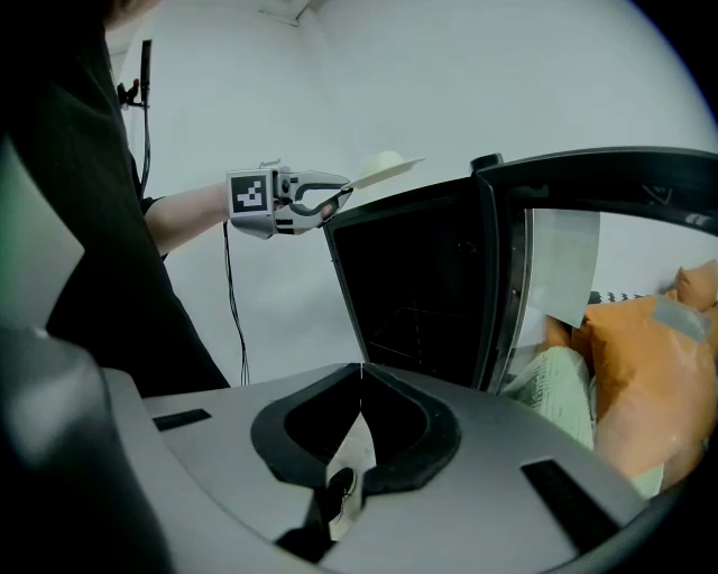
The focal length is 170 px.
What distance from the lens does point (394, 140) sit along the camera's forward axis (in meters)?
0.63

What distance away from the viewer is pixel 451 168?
54.4 centimetres

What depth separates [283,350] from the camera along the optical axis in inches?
26.74

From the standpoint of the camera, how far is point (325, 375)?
0.288 feet

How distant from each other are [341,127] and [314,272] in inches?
32.57

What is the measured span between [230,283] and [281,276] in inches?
7.91

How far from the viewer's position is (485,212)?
136 millimetres

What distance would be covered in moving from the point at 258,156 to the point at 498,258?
34.32 inches

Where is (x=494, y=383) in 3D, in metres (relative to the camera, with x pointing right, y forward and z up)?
(0.206, 0.196, -0.154)

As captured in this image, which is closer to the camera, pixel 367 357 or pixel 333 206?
pixel 333 206

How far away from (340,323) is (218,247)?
2.124 feet

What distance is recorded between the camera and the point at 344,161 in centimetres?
80.0

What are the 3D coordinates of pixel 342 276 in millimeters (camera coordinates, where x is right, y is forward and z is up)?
(-44, 436, 18)

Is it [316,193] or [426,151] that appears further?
[316,193]

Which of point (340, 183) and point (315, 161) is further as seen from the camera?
point (315, 161)

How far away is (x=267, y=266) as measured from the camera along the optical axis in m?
0.64

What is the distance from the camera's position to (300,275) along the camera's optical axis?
0.72 meters

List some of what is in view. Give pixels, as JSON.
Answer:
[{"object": "plate", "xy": [381, 170]}]
